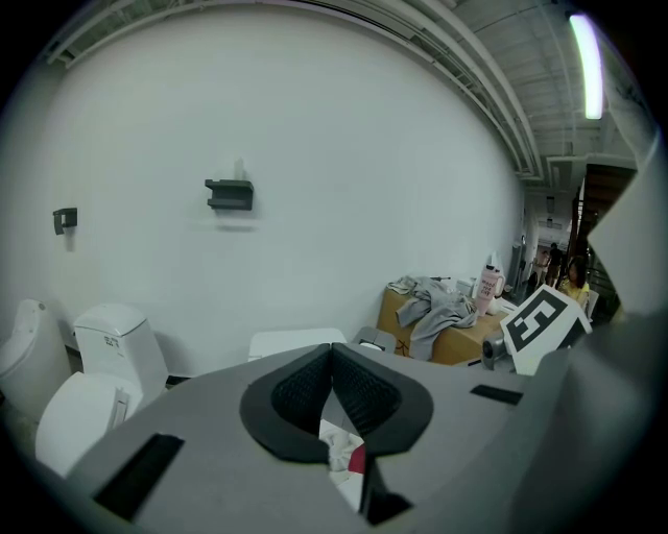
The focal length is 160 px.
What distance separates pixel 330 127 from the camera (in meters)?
0.57

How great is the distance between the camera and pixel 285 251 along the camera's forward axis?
0.67m

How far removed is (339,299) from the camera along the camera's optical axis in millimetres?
819

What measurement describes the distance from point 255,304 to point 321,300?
1.060 feet

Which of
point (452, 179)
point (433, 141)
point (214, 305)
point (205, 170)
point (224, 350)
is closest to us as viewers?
point (205, 170)

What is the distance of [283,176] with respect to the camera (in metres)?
0.58

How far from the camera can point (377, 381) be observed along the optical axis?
2.53 inches

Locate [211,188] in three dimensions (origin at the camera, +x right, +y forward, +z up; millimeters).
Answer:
(-450, 463, 297)

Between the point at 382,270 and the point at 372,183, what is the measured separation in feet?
1.54

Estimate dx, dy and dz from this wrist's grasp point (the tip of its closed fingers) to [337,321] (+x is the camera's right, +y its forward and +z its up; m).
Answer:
(0.021, 0.743, -0.249)

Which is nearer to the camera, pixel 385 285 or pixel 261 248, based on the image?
pixel 261 248

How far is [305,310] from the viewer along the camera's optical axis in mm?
769

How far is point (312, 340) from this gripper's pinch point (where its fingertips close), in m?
0.60

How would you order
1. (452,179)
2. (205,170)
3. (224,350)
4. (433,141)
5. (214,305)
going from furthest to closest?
(452,179), (433,141), (224,350), (214,305), (205,170)

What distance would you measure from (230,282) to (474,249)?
1.90 m

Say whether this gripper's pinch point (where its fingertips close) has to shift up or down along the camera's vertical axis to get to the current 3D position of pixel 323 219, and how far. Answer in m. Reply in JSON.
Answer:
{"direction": "up", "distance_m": 0.269}

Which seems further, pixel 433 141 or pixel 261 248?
pixel 433 141

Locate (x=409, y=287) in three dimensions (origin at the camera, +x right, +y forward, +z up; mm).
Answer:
(429, 822, -108)

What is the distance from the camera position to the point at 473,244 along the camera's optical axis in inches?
46.08

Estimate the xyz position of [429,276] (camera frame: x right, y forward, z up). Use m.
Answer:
(0.696, 1.027, -0.065)

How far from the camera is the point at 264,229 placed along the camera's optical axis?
0.61 m

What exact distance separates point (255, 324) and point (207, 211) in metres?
0.56

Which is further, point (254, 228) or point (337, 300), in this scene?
point (337, 300)

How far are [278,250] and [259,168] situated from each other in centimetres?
35.3

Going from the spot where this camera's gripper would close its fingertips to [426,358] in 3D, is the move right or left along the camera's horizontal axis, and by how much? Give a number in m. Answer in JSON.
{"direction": "right", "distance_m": 0.396}

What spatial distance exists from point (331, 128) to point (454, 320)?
0.98m

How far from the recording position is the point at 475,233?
1.14 meters
